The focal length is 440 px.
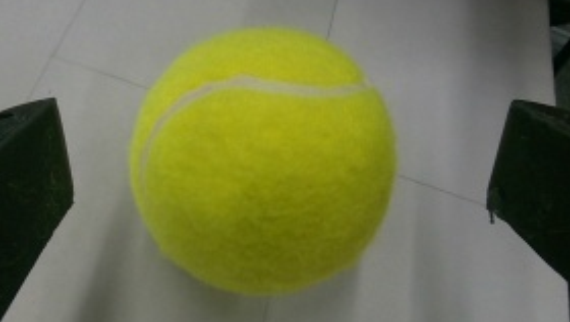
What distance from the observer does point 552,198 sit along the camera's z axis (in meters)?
0.081

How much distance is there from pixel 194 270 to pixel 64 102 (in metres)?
0.081

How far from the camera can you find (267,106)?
0.085 m

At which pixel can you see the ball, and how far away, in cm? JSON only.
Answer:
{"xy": [263, 159], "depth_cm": 8.3}

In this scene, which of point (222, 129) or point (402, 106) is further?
point (402, 106)

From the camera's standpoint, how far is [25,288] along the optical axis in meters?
0.116

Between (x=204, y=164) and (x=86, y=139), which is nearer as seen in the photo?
(x=204, y=164)

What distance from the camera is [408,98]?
0.596 ft

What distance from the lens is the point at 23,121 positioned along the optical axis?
0.073 m

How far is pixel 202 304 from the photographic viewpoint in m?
0.129

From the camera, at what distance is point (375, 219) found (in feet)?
0.326

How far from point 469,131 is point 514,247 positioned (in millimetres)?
47

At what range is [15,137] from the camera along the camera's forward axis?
0.068 meters

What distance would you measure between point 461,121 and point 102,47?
14.2 cm

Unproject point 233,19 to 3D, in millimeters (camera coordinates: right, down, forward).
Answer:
(-21, -56, 173)

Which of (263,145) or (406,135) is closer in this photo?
(263,145)

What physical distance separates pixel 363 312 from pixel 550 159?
8.1 centimetres

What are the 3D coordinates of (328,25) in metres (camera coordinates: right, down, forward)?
(0.018, -0.056, 0.185)
